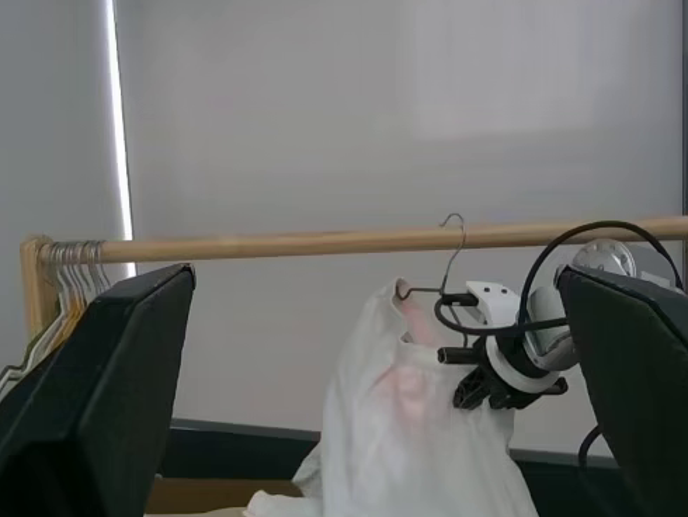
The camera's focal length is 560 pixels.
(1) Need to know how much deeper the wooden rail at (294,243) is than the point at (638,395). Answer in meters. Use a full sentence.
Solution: Relative to the camera, the wooden rail at (294,243) is deeper than the point at (638,395) by 0.649 metres.
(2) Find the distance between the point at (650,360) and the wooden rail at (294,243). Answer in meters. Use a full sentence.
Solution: The wooden rail at (294,243) lies at a distance from the point at (650,360) of about 0.662 metres.
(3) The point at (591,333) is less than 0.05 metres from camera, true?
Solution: No
